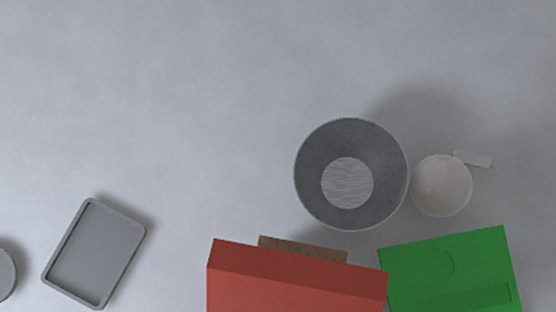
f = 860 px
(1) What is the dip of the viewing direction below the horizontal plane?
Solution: 79°.
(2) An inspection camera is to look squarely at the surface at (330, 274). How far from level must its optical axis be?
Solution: 66°.
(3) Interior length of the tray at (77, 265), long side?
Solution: 94 millimetres.
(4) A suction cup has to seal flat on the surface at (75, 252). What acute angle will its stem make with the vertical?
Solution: 0°.
